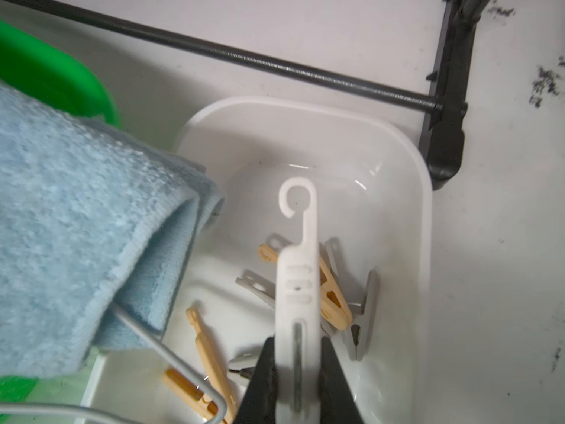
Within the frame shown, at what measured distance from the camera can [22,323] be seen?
9.6 centimetres

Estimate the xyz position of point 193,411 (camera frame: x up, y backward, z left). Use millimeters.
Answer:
(-127, -178, 61)

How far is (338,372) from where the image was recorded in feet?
0.245

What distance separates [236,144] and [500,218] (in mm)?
226

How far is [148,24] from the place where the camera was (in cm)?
28.0

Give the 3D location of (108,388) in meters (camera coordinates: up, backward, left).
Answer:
(-0.086, -0.139, 0.091)

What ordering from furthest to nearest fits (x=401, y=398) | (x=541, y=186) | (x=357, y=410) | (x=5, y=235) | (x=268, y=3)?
1. (x=268, y=3)
2. (x=541, y=186)
3. (x=401, y=398)
4. (x=5, y=235)
5. (x=357, y=410)

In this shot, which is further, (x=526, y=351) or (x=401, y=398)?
(x=526, y=351)

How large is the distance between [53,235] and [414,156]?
0.584 ft

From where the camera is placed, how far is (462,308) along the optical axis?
0.186 meters

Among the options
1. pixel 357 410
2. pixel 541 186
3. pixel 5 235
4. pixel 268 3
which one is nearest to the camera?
pixel 357 410

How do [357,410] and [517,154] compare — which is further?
[517,154]

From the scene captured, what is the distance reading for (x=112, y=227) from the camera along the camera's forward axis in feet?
0.307

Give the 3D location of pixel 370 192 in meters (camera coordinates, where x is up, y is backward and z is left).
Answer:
(0.015, -0.202, -0.073)

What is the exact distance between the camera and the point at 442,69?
0.223 meters

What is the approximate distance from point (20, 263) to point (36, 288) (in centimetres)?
1.0

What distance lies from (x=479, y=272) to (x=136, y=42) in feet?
1.272

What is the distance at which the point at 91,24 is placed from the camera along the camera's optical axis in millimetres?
280

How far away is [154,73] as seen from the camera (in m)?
0.262

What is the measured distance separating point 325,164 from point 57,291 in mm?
174

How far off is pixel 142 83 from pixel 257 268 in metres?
0.212

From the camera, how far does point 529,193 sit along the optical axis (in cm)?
20.4

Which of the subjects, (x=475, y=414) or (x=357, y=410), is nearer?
(x=357, y=410)
